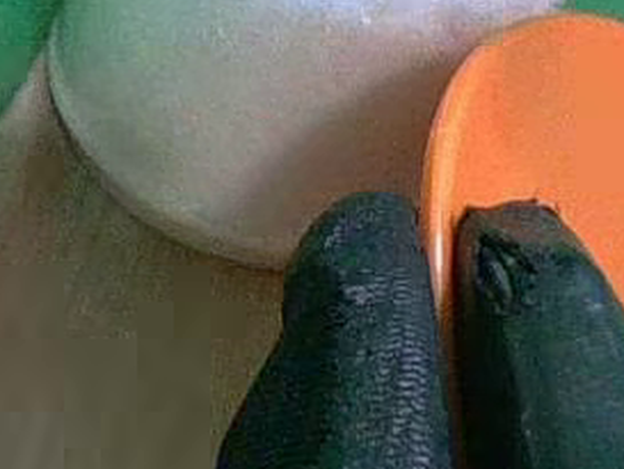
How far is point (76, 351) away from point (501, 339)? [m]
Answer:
About 0.151 metres
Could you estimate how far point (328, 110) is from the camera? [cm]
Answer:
About 17.2 centimetres
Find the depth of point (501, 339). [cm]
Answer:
About 7.2 centimetres
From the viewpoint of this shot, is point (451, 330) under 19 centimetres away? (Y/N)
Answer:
Y
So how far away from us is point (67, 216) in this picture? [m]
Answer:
About 0.224 metres
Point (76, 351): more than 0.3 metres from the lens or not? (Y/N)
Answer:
N
